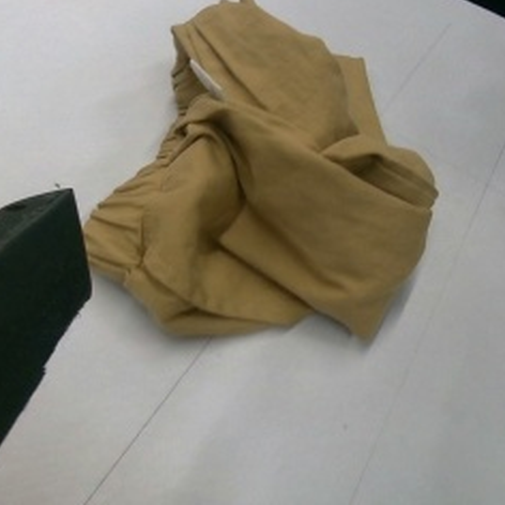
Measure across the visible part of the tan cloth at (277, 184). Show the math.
Real size ≈ 14.9 cm
Edge pixels: (213, 331), (334, 58)
Apparent size = √((334 - 213)² + (331 - 58)²) = 299 px
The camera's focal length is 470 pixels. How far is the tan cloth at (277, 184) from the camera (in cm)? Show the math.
Depth = focal length · real size / apparent size = 470 · 14.9 / 299 = 23.4 cm
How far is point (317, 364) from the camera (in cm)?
22.9
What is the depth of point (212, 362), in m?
0.219
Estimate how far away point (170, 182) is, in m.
0.216
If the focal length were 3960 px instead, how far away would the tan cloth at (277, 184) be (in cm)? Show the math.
Depth = focal length · real size / apparent size = 3960 · 14.9 / 299 = 197.3 cm
